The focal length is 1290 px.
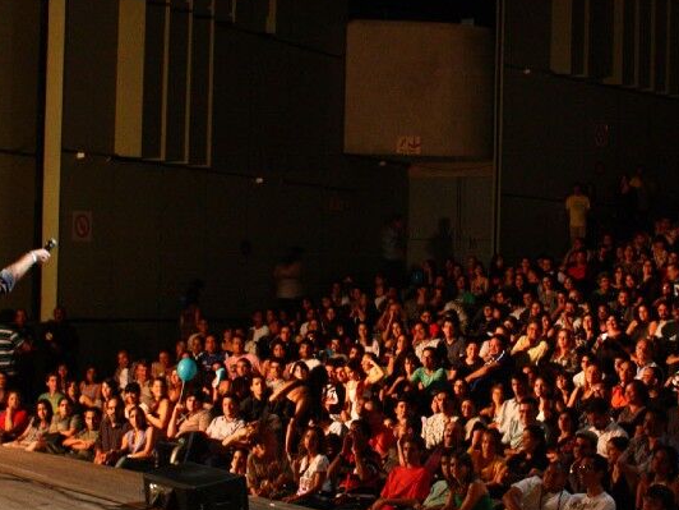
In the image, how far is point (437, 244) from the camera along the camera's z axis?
1675 cm

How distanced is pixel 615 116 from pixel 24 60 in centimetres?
734

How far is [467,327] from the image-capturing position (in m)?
11.9

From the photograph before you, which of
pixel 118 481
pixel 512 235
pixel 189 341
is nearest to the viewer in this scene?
pixel 118 481

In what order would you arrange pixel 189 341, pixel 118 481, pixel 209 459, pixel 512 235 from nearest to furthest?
pixel 118 481 → pixel 209 459 → pixel 189 341 → pixel 512 235

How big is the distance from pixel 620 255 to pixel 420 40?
413cm

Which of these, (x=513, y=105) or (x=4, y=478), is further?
(x=513, y=105)

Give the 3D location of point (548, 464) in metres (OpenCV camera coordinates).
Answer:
(1.22, 1.23, 7.53)

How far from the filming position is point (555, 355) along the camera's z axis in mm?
10095

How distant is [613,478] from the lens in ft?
22.7

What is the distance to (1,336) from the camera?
1204cm

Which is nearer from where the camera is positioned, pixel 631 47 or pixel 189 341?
pixel 189 341

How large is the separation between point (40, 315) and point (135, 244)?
122 centimetres

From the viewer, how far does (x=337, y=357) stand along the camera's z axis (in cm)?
1125

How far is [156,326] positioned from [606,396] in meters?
6.52

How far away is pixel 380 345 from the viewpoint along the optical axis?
11.6m

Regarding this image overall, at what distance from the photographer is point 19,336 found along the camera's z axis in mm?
12186

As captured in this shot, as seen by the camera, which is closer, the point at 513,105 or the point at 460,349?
the point at 460,349

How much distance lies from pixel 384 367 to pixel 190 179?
427 cm

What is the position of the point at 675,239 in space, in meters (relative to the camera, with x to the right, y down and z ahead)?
(3.35, -0.15, 12.77)

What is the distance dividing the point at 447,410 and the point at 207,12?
265 inches

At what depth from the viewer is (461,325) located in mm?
11370

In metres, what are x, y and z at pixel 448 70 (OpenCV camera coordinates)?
(1.31, -2.21, 15.52)
